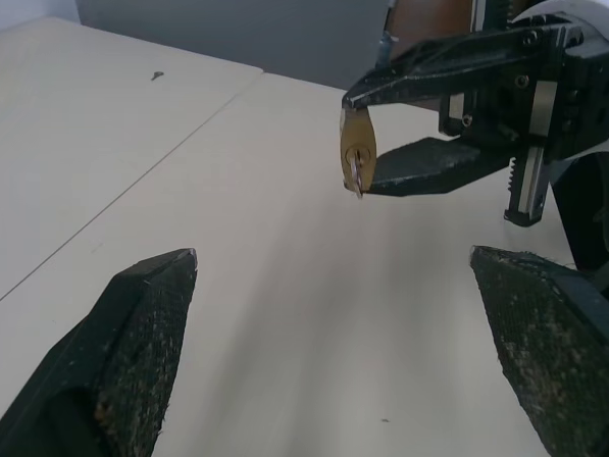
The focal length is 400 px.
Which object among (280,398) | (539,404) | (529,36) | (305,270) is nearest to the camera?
(539,404)

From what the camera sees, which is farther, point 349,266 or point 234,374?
point 349,266

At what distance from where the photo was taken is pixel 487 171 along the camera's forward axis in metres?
0.153

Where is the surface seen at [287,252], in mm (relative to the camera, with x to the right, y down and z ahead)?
(-13, 18, 303)

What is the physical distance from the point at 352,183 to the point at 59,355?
0.294 feet

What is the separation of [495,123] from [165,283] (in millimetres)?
131

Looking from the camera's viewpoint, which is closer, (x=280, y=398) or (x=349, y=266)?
(x=280, y=398)

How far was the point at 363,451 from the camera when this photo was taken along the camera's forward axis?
0.670 feet

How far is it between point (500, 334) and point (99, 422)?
0.079 metres

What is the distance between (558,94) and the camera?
135 mm

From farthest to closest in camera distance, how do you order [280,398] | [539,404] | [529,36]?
[280,398] > [529,36] > [539,404]

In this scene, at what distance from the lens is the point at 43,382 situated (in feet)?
0.186

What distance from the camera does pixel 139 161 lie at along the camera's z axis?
368mm

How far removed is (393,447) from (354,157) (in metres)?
0.164

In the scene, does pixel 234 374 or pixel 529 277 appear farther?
pixel 234 374

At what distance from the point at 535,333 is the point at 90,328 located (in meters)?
0.078

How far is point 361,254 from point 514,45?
7.80 inches

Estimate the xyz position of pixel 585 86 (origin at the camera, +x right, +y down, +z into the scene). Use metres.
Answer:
(0.098, -0.050, 0.139)

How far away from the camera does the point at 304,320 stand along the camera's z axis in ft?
0.846

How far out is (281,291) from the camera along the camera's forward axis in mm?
274

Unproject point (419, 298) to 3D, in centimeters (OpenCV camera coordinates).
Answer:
(8.1, 4.9, 28.3)

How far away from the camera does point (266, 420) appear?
0.209 metres

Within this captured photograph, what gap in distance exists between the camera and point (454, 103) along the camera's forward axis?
0.157 meters
